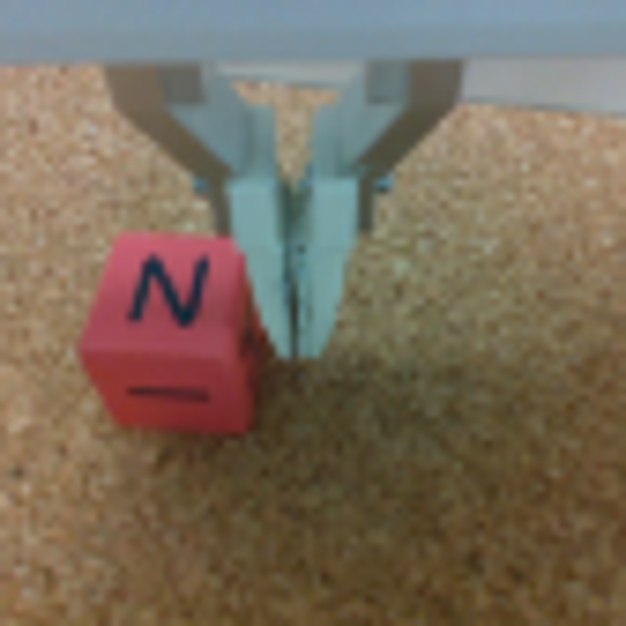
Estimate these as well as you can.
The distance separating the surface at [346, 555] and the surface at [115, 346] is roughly 7 cm.
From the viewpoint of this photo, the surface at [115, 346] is 17 cm away.
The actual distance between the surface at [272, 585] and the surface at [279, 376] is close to 5 cm.
